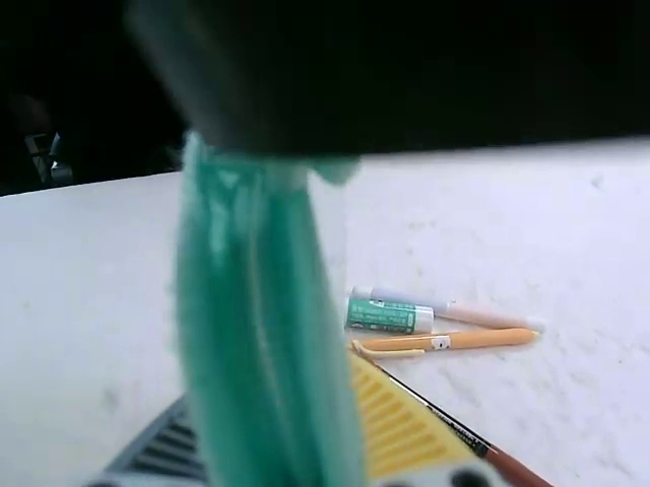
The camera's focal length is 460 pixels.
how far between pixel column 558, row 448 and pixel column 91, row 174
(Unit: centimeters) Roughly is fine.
69 centimeters
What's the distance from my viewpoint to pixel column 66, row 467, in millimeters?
247 millimeters
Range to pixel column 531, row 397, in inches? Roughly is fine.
11 inches
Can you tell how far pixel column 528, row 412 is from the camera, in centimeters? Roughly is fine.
28 centimeters
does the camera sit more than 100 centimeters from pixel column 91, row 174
no
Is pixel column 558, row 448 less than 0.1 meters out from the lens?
no
